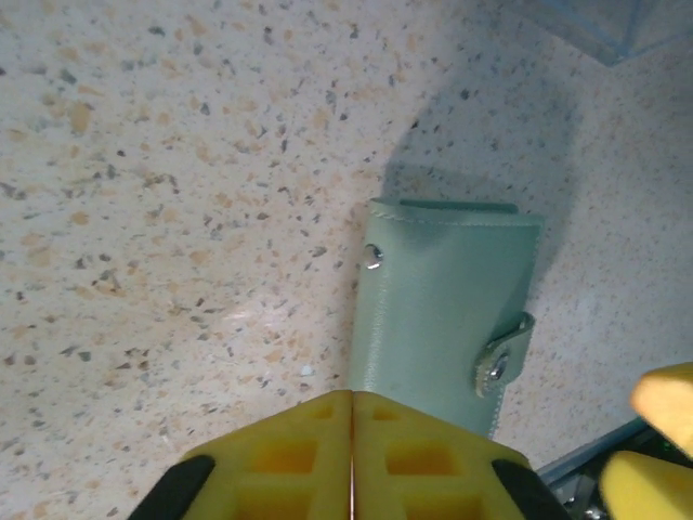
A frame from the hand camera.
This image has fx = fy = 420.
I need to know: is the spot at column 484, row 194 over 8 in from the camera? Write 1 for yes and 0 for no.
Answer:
0
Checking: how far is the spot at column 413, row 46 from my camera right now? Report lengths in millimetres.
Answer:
It's roughly 120 mm from the lens.
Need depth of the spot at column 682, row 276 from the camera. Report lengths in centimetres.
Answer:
The camera is 30.6 cm from the spot at column 682, row 276.
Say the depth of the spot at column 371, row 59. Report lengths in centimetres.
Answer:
Close to 11.4 cm.
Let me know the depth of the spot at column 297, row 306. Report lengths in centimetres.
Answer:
12.2 cm or so.
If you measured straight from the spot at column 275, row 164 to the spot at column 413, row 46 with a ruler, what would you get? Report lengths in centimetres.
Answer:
Straight line: 5.4 cm.
